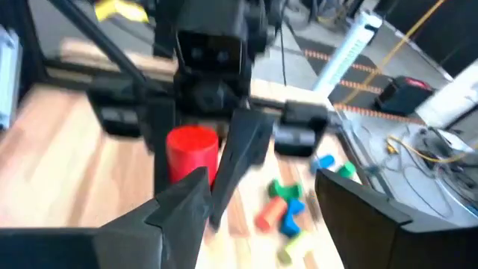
**Question:** How far across, left or right, is the yellow cylinder from the jaws?
A: 8 centimeters to the right B: 8 centimeters to the left
**Answer:** A

**Question:** How far across, left or right, is the green block at x=289, y=193 from the jaws?
A: 8 centimeters to the right B: 8 centimeters to the left
**Answer:** A

**Question:** Am I supposed to move up or down in my camera frame to point at the green block at x=289, y=193?
A: down B: up
**Answer:** A

